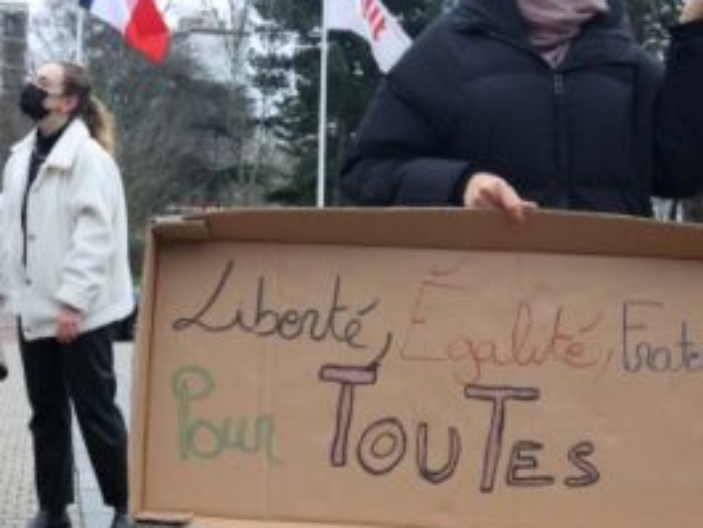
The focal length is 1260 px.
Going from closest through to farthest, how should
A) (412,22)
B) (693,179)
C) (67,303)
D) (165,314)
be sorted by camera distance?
(165,314)
(693,179)
(67,303)
(412,22)

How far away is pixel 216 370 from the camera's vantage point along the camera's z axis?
7.65 feet

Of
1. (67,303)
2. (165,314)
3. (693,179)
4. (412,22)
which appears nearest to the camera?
(165,314)

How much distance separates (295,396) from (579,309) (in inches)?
21.8

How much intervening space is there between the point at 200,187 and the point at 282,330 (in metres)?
46.2

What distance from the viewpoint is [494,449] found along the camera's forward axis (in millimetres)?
2368

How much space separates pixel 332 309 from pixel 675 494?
72cm

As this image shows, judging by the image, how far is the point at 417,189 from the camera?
2700 mm

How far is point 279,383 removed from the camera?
2.35m

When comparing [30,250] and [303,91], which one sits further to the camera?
[303,91]

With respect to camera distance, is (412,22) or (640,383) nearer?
(640,383)

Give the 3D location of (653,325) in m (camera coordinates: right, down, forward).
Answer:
(0.56, 0.11, 2.39)

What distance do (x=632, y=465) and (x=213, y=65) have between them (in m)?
46.5

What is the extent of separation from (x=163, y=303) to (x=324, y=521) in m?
0.50

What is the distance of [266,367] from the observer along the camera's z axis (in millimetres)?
2346

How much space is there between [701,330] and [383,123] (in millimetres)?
859

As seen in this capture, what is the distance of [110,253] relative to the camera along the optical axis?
5126 millimetres

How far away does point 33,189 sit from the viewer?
5.22m

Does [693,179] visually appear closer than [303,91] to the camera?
Yes

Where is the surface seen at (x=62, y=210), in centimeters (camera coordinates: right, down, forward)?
(-120, -22, 517)

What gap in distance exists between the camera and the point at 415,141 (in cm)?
284

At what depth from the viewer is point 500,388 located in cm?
237

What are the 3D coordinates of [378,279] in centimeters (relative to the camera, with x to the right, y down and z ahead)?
(5, 3, 238)
